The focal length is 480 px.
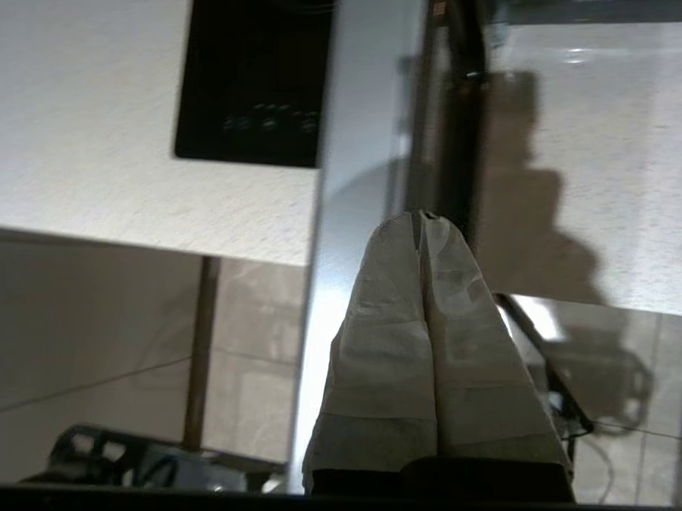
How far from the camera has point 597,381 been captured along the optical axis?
1100 mm

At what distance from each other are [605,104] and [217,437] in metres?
1.313

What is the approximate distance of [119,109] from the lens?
55.6cm

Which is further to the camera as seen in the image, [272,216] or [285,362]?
[285,362]

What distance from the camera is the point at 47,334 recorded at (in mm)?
918

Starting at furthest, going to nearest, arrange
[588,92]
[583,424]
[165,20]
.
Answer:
[583,424] > [165,20] > [588,92]

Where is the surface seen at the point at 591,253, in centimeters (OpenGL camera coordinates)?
(20.6, 0.2, -37.9)

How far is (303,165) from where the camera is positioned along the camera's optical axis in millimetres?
471

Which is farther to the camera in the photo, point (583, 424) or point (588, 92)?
point (583, 424)

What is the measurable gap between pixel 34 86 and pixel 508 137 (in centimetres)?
56.6

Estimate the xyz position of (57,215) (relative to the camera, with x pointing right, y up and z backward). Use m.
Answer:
(-0.343, 0.049, -0.593)

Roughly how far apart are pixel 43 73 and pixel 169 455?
0.481m

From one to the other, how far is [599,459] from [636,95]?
1.037m

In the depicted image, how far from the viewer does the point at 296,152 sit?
0.473 meters

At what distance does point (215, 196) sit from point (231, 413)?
3.258 ft

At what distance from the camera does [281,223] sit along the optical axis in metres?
0.482

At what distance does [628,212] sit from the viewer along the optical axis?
36.9 centimetres

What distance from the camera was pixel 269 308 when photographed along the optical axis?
4.262 feet

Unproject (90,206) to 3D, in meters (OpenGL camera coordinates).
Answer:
(-0.293, 0.057, -0.573)

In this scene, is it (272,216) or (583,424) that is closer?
(272,216)

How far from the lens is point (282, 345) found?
50.70 inches

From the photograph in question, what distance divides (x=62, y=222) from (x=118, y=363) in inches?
22.47

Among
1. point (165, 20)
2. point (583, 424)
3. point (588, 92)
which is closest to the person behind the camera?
point (588, 92)
